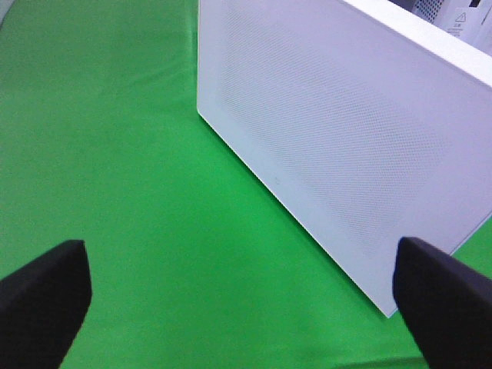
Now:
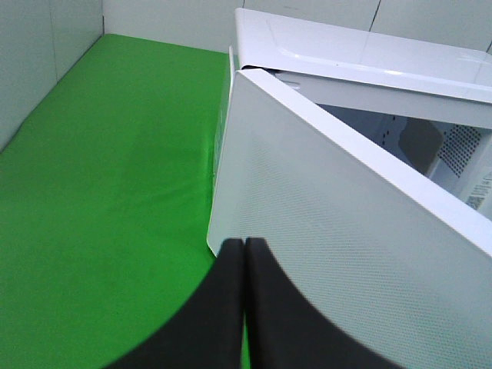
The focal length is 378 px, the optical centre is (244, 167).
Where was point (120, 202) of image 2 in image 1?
[112, 84]
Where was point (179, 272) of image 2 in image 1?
[175, 138]
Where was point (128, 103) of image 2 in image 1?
out of view
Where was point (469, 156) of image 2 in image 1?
out of view
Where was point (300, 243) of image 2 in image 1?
[273, 82]
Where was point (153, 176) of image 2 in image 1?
[140, 59]
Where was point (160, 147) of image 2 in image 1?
[143, 31]
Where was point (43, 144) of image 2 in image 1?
[28, 38]
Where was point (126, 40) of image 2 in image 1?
out of view
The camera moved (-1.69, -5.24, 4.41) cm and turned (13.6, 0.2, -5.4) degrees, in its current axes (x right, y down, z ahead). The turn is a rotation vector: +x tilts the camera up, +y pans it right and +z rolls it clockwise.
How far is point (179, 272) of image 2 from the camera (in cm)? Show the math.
Match in image 1: (175, 138)
Lens distortion: small
Without the rotation = (175, 138) rotated by (-13.6, -0.2, 5.4) degrees = (172, 222)
Shift in y = 222 - 272 = -50 px
Pixels from centre = 222 - 167 = 55 px
Depth = (focal length * move down - pixels from centre * move ahead) / shift = (378 * (-5.24) - 55 * 4.41) / (-50) = (-1980.72 - 242.55) / (-50) = -2223.27 / (-50) = 44.5 cm
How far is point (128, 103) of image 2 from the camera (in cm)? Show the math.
Match in image 1: out of view, so can't triangulate
Estimated depth ≈ 74.8 cm
